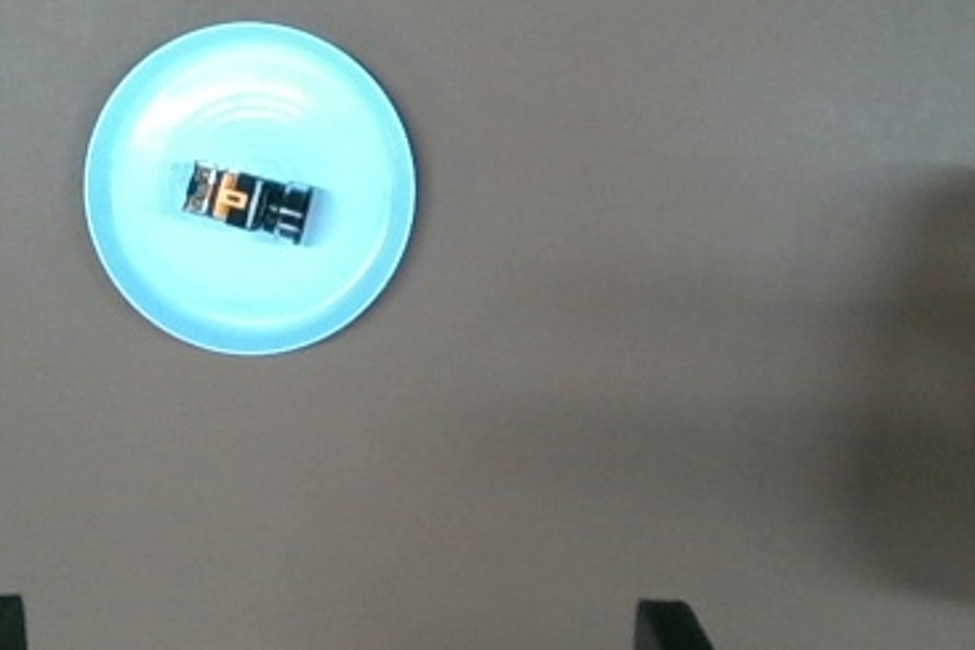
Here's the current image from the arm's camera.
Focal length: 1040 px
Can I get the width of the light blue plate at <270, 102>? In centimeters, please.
18.5 cm.
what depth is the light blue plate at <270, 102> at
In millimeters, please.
583 mm.
